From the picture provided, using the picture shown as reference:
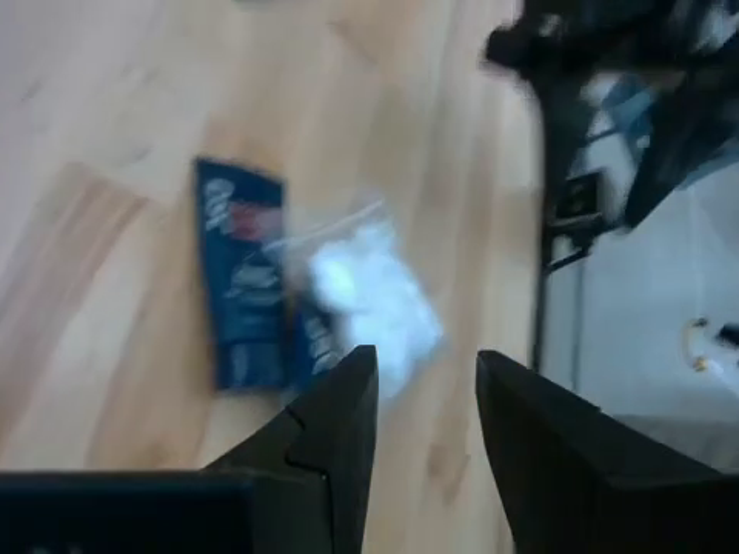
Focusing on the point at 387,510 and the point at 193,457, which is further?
the point at 387,510

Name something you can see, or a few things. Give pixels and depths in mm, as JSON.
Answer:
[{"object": "packet", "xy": [240, 277], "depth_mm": 206}]

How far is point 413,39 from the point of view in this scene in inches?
12.91

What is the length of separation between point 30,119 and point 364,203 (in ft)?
0.515

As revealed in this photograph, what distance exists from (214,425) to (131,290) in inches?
2.58

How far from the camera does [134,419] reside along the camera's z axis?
0.191 m

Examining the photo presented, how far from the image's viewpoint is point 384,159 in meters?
0.297

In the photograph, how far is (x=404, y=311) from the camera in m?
0.254

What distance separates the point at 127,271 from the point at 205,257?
0.097 feet

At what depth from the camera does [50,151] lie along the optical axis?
18.3 centimetres

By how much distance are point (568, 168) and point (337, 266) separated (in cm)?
16.4

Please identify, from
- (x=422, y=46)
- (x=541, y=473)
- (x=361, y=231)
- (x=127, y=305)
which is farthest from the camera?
(x=422, y=46)

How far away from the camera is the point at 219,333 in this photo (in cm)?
19.4

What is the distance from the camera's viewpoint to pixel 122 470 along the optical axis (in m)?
0.192

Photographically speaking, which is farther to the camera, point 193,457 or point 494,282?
point 494,282

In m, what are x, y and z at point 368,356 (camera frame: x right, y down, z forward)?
(0.000, 0.016, 0.101)

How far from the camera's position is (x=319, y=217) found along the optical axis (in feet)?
0.853

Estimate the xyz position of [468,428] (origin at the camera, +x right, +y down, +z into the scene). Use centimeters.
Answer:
(6.4, 9.8, 31.9)
